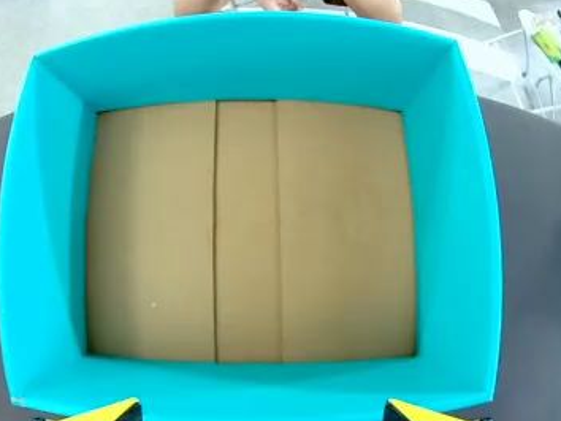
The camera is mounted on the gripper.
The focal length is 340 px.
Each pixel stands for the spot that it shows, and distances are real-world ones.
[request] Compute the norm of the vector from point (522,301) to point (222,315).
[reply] 14.8 inches
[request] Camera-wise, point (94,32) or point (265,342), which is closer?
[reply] point (265,342)
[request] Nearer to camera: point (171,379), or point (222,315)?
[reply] point (171,379)
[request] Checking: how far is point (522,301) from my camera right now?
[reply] 13.5 inches
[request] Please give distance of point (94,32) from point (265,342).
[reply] 64.0 inches
